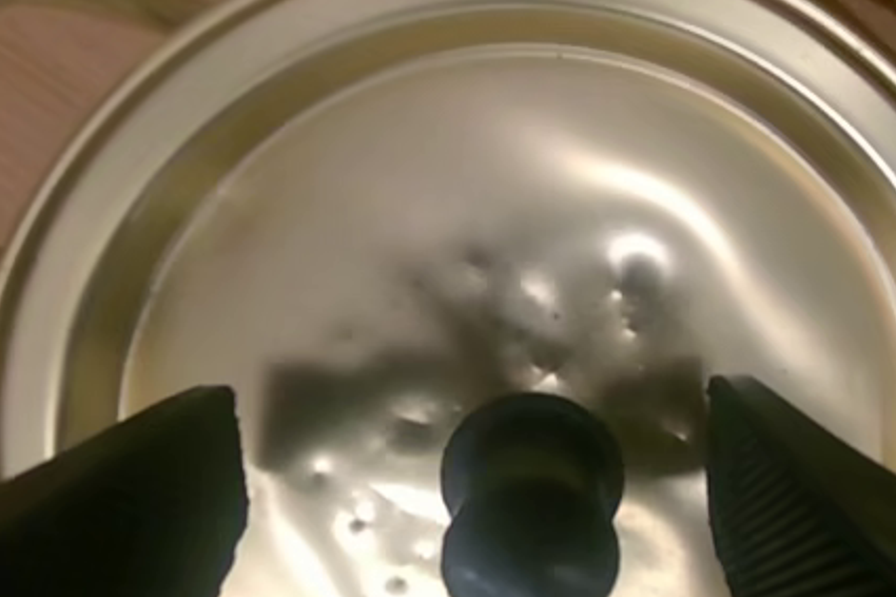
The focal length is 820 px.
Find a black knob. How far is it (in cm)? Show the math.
Position in the image: (530, 513)
Edges: (452, 517), (614, 517)
Apparent span = 614 − 452 = 162 px
True span ≈ 2.0 cm
Depth = focal length × true span ÷ apparent span = 820 × 2.0 ÷ 162 = 10.1 cm
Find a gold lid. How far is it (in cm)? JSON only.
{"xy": [515, 188], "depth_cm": 13.0}
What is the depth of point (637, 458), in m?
0.132
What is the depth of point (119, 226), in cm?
12.0
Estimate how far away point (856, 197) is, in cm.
13.3
